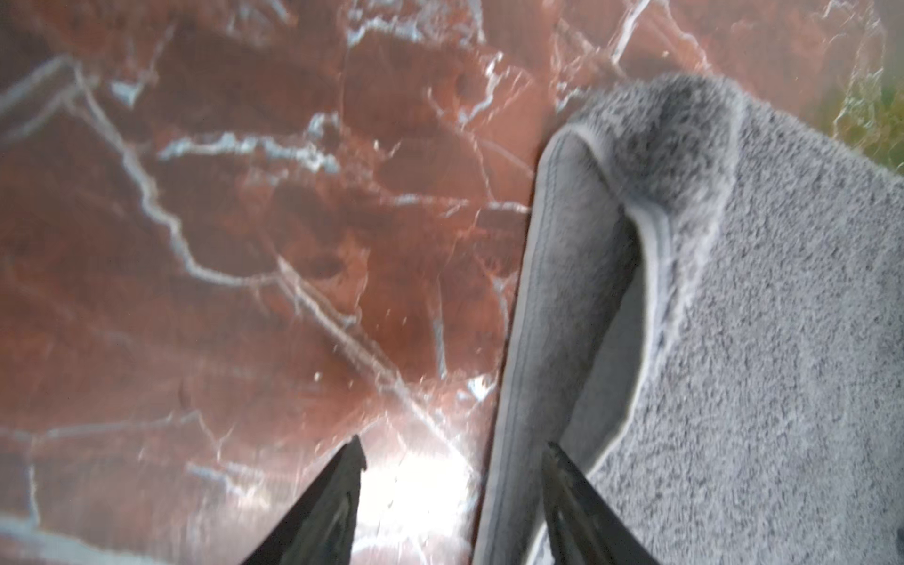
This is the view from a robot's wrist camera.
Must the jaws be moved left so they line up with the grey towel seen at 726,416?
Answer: no
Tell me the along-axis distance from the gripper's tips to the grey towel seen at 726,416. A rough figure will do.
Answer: Roughly 4 cm ahead of the tips.
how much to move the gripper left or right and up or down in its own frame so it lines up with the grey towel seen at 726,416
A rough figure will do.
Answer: It's 13 cm to the right and 3 cm down in the gripper's frame.
